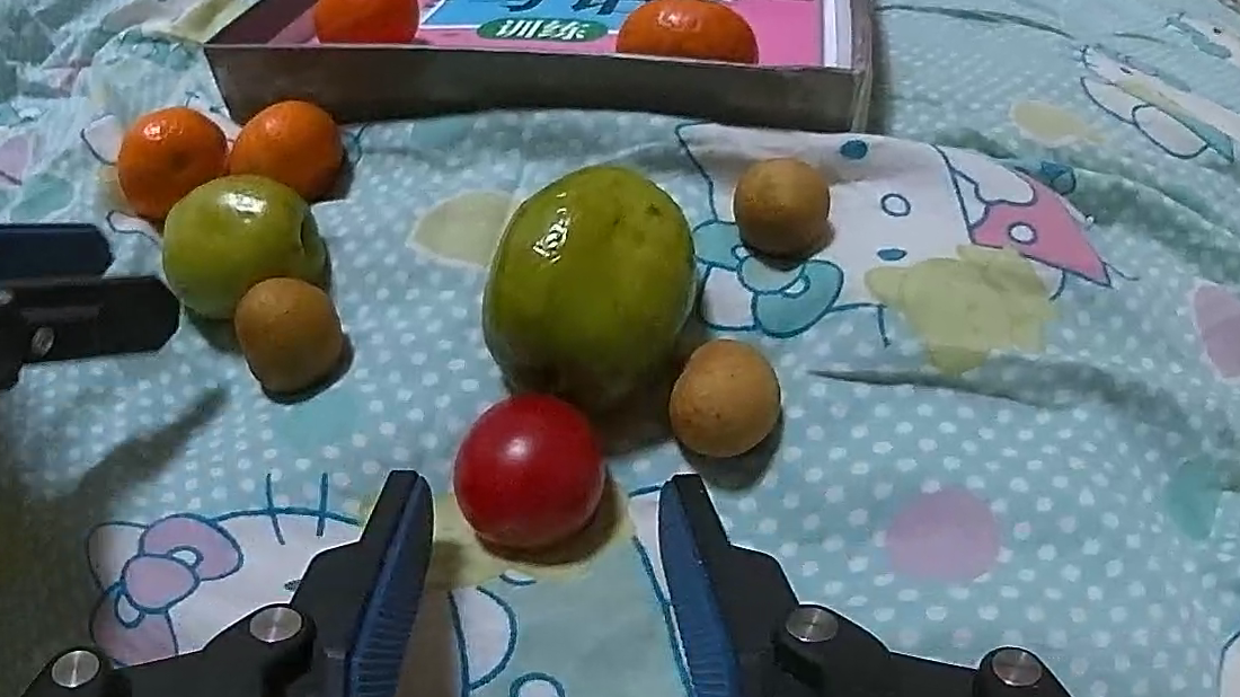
A gripper closing on the green fruit seen at (593, 275) needs an opening of about 40mm.
From where the picture was taken, the blue cartoon-print blanket seen at (1118, 351) is about 121mm away.
The nearer to the camera, of the tangerine seen at (667, 26) and the green fruit seen at (593, 275), is the green fruit.
